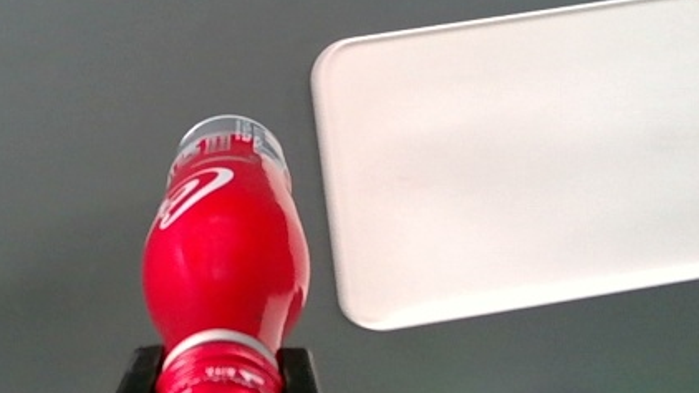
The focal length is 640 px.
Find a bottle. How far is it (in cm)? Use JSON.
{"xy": [224, 266], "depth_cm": 18.3}
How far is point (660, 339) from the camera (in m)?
0.613
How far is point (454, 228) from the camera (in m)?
0.574
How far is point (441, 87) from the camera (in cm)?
54.5
